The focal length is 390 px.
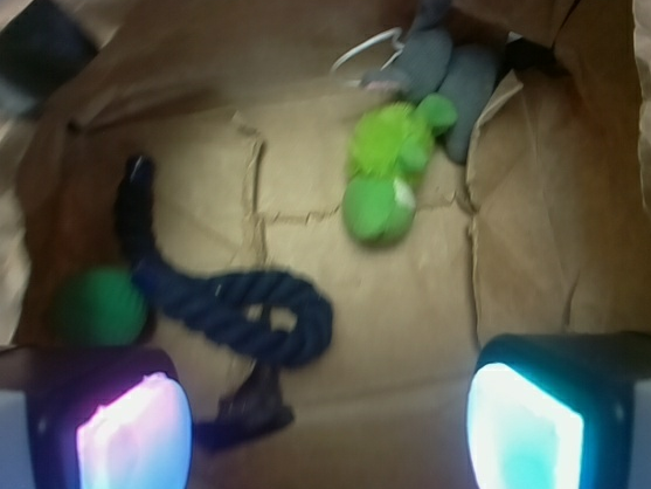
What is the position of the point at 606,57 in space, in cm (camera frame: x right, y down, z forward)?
(11.0, -7.3, 14.1)

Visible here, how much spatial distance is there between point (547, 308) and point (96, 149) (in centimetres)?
25.4

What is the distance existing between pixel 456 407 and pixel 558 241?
0.341ft

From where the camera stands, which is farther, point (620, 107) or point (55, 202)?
point (55, 202)

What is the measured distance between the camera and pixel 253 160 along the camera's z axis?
19.7cm

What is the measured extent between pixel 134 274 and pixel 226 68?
0.113m

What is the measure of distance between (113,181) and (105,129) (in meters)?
0.029

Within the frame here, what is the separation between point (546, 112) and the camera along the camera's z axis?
0.658 ft

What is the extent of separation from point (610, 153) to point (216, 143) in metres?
0.198

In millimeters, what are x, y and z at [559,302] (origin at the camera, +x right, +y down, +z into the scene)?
(126, 31, 205)

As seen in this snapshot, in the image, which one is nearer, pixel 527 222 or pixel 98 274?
pixel 98 274

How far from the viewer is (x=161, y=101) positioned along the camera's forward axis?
19.6cm

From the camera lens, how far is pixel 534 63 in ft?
0.642

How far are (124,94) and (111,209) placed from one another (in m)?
0.059

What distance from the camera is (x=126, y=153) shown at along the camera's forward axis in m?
0.196

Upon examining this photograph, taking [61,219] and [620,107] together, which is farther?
[61,219]

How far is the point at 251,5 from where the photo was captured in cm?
17.1

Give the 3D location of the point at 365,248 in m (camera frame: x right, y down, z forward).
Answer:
(0.020, 0.002, 0.199)

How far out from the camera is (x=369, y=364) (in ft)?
0.641

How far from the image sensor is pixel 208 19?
170 mm

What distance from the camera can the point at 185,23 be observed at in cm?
16.6
